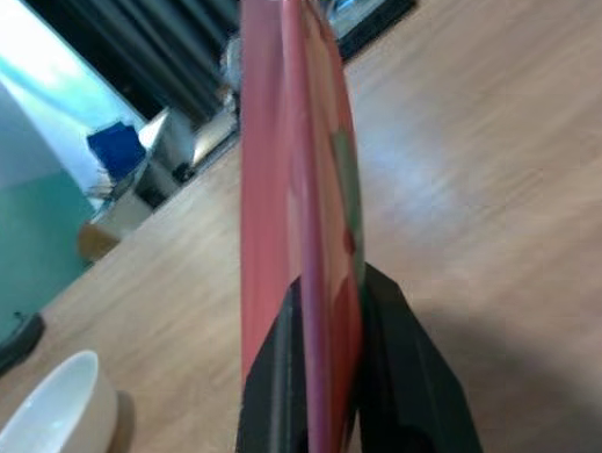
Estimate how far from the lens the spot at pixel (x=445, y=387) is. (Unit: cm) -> 7.1cm
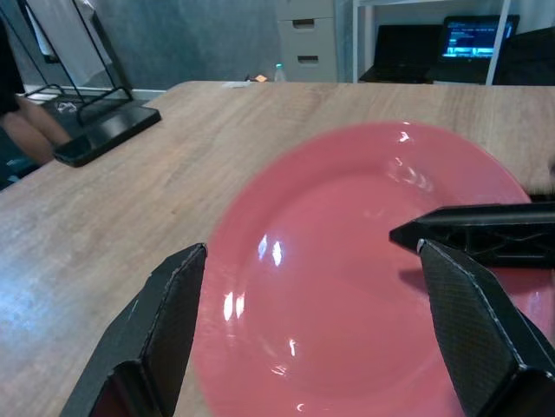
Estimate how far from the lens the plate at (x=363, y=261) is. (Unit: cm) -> 20.7cm
